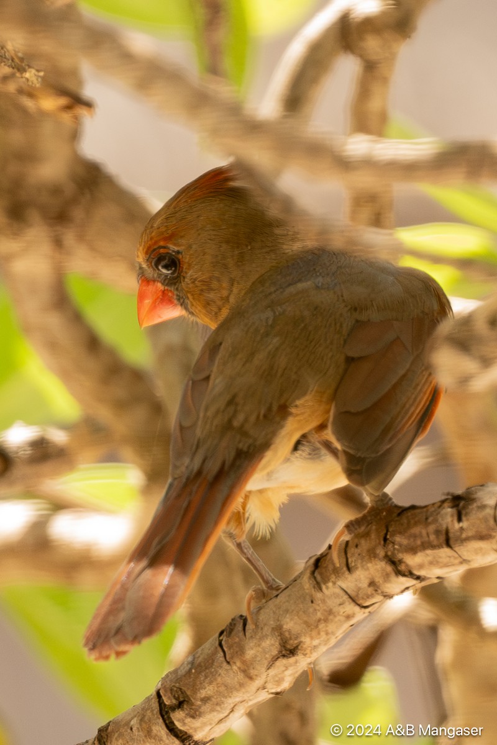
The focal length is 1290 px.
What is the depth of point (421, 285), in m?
0.471
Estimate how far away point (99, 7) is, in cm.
64.0
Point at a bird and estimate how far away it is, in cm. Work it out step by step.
Position in the image: (266, 384)
Edge pixels: (124, 652), (322, 246)
Size in the image = √((322 − 124)² + (652 − 246)²) = 452 px
Actual size ≈ 15.5 cm
Depth = focal length × actual size / size in the image = 1290 × 15.5 / 452 = 44.2 cm
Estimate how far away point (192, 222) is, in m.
0.507
